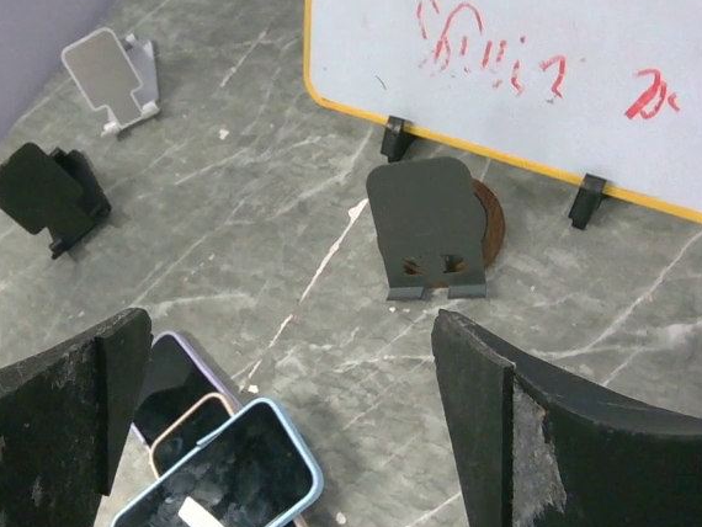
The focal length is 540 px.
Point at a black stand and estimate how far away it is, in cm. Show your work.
Pixel: (42, 187)
Edges: (14, 152), (85, 234)
Apparent size = √((85 - 14)² + (234 - 152)²) = 108 px
Actual size ≈ 9.8 cm
Distance from the camera = focal length · actual size / apparent size = 540 · 9.8 / 108 = 49.0 cm
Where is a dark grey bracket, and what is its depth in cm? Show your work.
Pixel: (426, 207)
Edges: (378, 239), (485, 222)
Apparent size = √((485 - 378)² + (239 - 222)²) = 108 px
Actual size ≈ 7.2 cm
Distance from the camera = focal length · actual size / apparent size = 540 · 7.2 / 108 = 36.0 cm
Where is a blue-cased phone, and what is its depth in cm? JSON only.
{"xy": [227, 496], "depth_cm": 34.2}
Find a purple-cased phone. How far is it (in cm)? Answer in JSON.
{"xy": [180, 379], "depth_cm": 41.9}
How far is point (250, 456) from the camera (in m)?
0.347
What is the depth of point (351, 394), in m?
0.378
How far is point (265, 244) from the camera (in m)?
0.459
